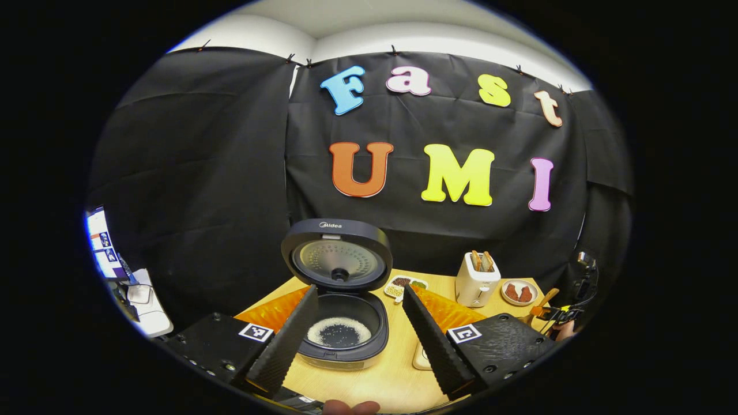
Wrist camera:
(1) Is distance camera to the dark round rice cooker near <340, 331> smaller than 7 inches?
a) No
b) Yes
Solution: a
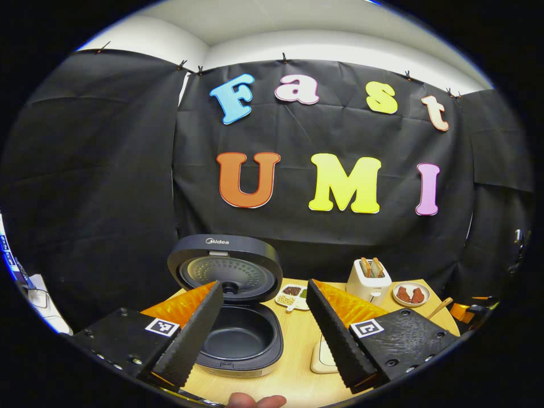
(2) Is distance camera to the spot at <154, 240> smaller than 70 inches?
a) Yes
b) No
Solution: a
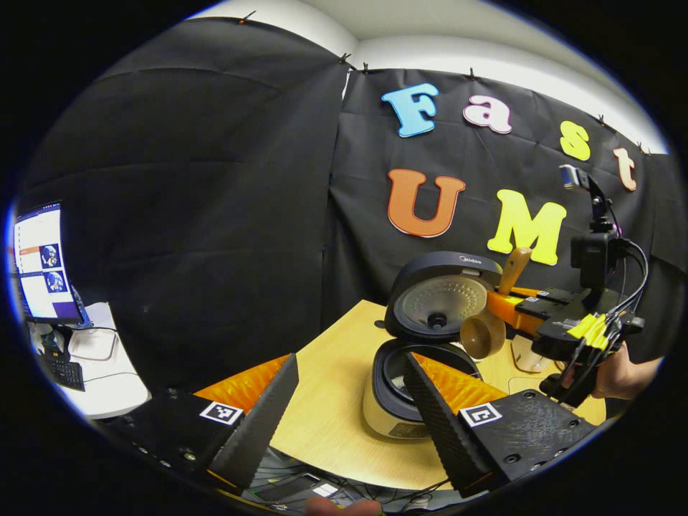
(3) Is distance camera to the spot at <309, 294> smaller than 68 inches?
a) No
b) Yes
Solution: b
